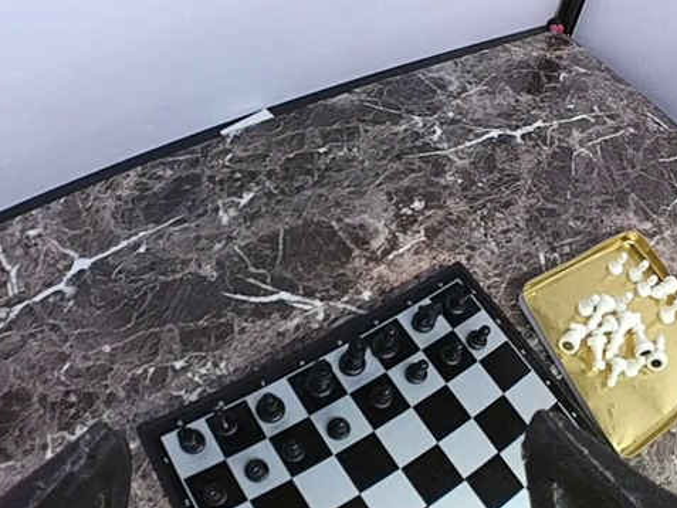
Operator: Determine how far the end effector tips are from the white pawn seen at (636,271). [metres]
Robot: 0.427
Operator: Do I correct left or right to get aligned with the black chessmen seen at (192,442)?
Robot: left
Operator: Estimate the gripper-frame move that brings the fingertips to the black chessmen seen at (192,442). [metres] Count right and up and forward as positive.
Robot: -0.084, -0.173, 0.129
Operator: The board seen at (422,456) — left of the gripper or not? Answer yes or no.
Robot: no
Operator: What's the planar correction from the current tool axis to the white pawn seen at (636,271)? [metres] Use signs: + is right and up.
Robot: 0.301, -0.140
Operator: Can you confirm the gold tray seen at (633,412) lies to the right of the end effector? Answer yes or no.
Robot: yes
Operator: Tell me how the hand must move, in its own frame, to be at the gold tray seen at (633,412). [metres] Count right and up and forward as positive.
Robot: 0.256, -0.203, 0.153
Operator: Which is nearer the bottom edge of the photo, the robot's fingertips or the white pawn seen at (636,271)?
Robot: the robot's fingertips
